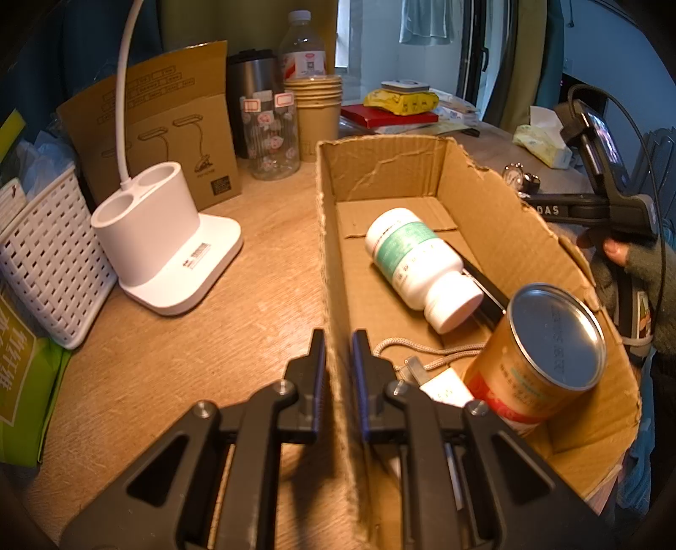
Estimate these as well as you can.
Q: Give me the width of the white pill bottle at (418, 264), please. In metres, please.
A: About 0.040 metres, judging by the image.
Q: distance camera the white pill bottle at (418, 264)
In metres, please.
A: Maybe 0.134 metres.
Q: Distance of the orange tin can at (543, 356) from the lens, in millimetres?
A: 67 millimetres.
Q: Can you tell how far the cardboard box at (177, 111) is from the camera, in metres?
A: About 0.168 metres.
